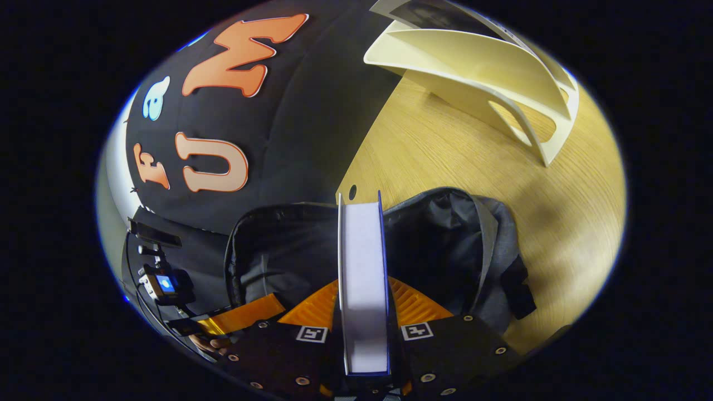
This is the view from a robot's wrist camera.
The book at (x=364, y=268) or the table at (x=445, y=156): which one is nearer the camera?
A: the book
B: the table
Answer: A
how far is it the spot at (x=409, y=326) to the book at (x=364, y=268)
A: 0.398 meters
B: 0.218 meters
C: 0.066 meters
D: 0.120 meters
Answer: C
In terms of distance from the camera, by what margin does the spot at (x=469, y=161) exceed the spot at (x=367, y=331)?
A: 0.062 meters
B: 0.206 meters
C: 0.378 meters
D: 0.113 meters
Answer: D
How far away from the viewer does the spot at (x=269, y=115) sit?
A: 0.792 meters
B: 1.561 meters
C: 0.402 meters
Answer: C
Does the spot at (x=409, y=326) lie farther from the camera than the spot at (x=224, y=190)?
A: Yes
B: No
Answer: B
